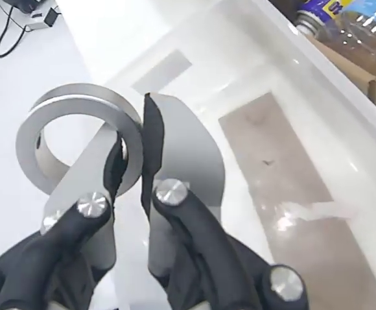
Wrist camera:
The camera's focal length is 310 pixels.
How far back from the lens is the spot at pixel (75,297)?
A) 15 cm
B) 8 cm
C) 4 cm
B
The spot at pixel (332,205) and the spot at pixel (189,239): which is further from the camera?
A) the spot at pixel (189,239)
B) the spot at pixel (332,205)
B
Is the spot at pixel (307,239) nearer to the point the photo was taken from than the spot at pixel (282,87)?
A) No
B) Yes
B
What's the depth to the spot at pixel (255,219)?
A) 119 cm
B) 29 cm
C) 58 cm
B
